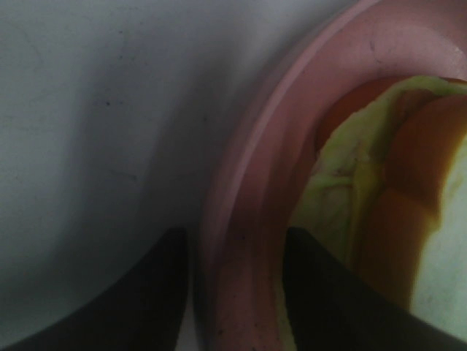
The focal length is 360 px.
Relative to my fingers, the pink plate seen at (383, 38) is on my right.
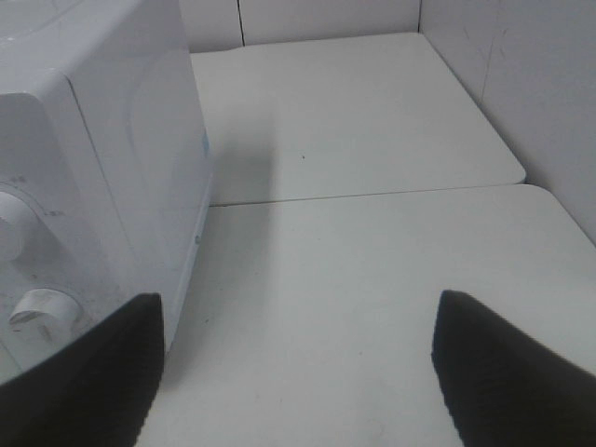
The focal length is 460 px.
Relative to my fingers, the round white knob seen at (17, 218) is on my left.
